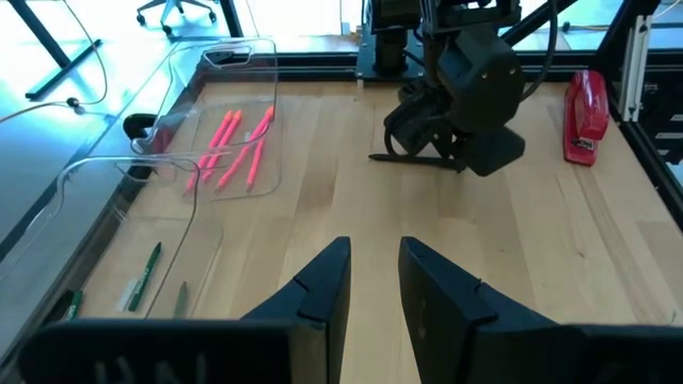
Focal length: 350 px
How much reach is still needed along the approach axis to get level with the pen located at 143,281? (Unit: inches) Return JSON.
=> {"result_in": 10.0}
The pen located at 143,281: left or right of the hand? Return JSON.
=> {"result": "left"}
